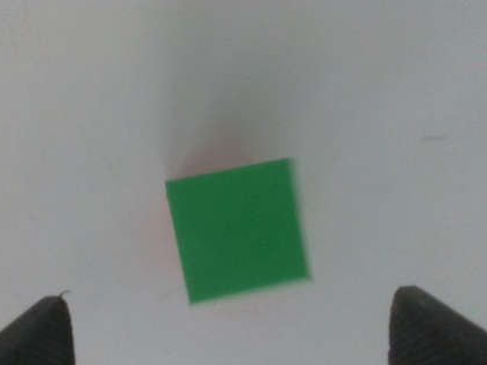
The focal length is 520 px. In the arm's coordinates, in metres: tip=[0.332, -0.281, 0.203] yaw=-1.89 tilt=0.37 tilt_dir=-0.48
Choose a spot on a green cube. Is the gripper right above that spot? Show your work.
Green cube: pixel (234, 203)
Where the gripper would land: (216, 271)
Error right in the picture ≈ 0.008 m
Error up in the picture ≈ 0.026 m
Picture right, in the arm's axes = (cos(yaw), sin(yaw)) = (cos(-1.89), sin(-1.89)) = (-0.314, -0.949)
Picture up, in the arm's axes = (-sin(yaw), cos(yaw)) = (0.949, -0.314)
Move = error right × picture right + error up × picture up = 0.008 × (-0.314, -0.949) + 0.026 × (0.949, -0.314) = (0.022, -0.016) m
Goal = tip + move = (0.332, -0.281) + (0.022, -0.016) = (0.354, -0.297) m
Distance to move = √(0.022² + (-0.016)²) = 0.027 m
Lined up (within 0.02 m)? 0.027 ≥ 0.02, so no
